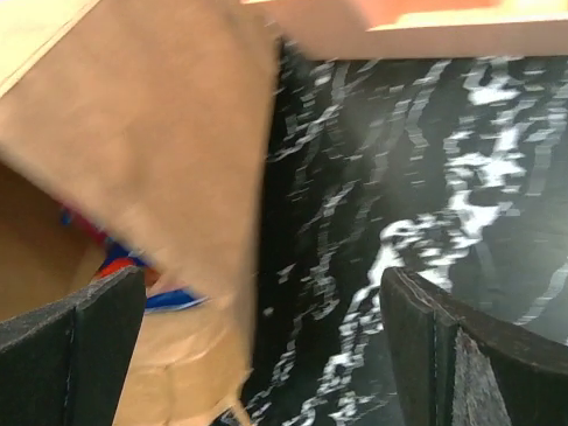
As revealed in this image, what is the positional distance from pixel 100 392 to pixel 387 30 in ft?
0.947

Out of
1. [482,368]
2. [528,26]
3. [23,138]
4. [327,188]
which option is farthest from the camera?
[327,188]

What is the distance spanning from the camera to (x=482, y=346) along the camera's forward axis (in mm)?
81

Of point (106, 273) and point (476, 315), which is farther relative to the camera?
point (106, 273)

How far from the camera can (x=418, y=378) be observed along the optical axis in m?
0.113

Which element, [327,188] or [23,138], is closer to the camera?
[23,138]

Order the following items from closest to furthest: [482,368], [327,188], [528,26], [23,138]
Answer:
[482,368]
[23,138]
[528,26]
[327,188]

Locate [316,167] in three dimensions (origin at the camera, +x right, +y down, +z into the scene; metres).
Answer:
(0.026, -0.036, 0.371)

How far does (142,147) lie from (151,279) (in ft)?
0.633

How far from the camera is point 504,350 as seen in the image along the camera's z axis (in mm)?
77

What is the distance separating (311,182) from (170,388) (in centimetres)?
18.5

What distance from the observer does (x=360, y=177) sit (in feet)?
1.133

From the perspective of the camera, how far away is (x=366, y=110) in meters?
0.355

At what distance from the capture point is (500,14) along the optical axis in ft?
0.902

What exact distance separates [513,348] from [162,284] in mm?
323

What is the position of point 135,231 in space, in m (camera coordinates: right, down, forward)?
(-0.064, 0.008, 0.198)

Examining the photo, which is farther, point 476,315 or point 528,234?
point 528,234

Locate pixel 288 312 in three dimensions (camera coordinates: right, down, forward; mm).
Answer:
(4, 78, 357)

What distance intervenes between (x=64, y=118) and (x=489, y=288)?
0.813 ft

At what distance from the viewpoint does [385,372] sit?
0.996ft

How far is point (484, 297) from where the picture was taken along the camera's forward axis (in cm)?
27.8

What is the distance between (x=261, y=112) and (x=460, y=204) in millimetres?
151

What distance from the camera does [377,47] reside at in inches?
13.42
